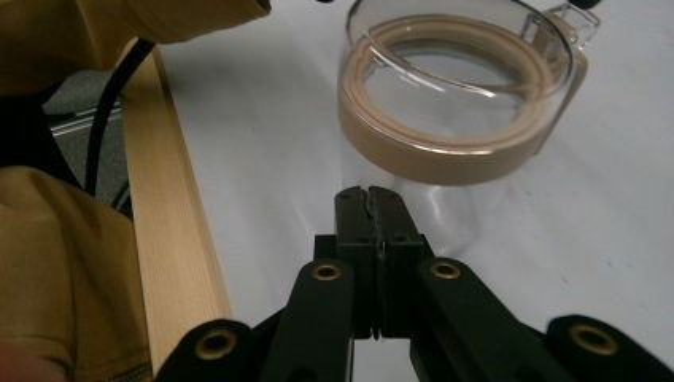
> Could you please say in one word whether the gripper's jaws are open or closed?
Closed
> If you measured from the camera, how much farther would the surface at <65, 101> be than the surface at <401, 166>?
102.3 cm
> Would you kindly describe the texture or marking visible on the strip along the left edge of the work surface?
Light wood grain
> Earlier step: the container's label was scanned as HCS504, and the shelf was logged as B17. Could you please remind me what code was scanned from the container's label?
HCS504
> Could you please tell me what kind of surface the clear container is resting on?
A white tabletop
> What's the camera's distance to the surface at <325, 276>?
7.2 cm
